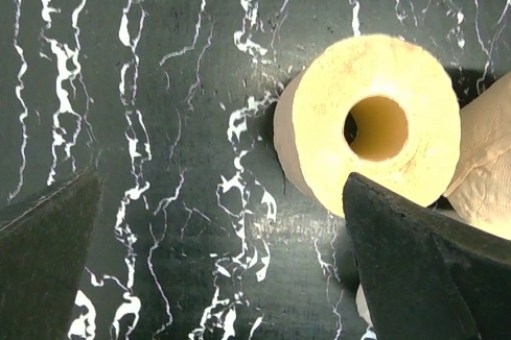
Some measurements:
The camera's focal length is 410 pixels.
If the gripper visits the loose-sheet roll near (379, 78) and then comes home, is the outward part of the trip rightward as seen from the wrist camera?
yes
If the image is read out row by row starting from the top, is the tan roll near (507, 190) reached before the loose-sheet roll near (379, 78)?
no
To look directly at the tan roll near (507, 190), should a person facing the camera head-on turn right or left?
left
If this photo were flipped upside down, would the loose-sheet roll near (379, 78) appear above the tan roll near (507, 190)?
no
Does a tool sliding straight from the tan roll near (507, 190) to the loose-sheet roll near (379, 78) move toward the image's left edge?
yes
